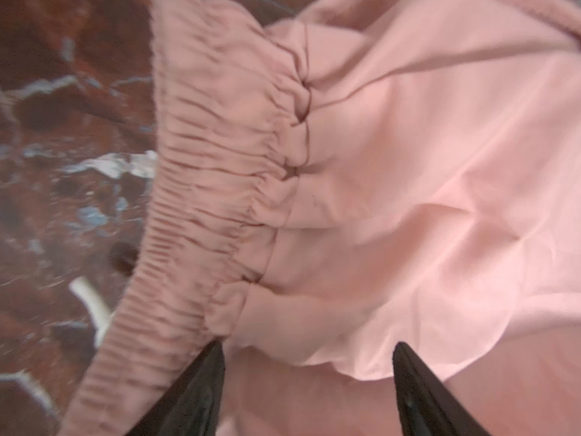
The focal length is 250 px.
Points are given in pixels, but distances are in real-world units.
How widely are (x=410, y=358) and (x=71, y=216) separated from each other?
0.148 m

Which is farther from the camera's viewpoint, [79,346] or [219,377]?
[79,346]

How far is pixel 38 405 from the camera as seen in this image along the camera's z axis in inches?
5.21

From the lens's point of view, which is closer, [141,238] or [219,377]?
[219,377]

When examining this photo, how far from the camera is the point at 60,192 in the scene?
0.117 m

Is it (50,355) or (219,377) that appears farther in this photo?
(50,355)

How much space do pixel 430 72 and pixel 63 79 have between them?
148 mm

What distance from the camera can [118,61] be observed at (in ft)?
0.365

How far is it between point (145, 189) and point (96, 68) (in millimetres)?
49

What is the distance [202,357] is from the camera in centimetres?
8.7

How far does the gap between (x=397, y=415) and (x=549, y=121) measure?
15.3cm

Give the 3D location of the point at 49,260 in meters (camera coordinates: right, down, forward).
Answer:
(-0.107, 0.018, 0.122)

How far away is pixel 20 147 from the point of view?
113 millimetres

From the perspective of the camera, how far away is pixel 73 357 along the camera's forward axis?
0.428 ft

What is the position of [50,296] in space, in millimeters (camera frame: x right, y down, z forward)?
(-109, 34, 124)

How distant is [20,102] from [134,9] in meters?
0.058

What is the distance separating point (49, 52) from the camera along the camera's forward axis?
0.108m

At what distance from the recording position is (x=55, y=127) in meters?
0.113

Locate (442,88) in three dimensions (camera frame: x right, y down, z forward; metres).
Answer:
(0.060, -0.047, 0.092)

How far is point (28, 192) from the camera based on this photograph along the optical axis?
0.116 m

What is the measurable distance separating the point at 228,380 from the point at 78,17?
0.532 ft
